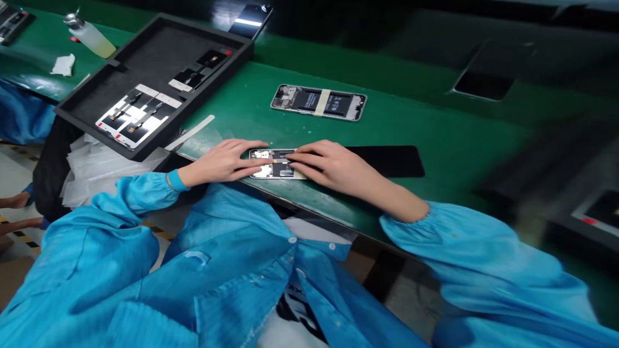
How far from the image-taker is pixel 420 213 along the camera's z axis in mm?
319

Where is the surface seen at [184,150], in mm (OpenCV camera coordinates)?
(-243, -62, 297)

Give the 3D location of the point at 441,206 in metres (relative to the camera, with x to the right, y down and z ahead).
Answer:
(0.155, 0.053, 0.343)

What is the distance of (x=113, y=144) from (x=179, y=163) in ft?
0.483

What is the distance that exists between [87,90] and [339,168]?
59.4 centimetres

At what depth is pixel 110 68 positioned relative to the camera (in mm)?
229

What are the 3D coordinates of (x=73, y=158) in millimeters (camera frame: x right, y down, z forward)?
(-711, -51, 292)

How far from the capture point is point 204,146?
12.13 inches

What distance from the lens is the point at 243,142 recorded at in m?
0.291

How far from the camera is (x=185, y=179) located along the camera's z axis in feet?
0.824

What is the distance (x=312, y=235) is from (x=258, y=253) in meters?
0.246

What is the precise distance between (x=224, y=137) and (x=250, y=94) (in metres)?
0.143

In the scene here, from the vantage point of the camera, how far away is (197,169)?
0.262 metres

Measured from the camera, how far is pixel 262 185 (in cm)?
33.7

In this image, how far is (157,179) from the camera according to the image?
233mm

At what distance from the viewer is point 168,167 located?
30.8cm

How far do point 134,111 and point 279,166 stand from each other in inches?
13.87
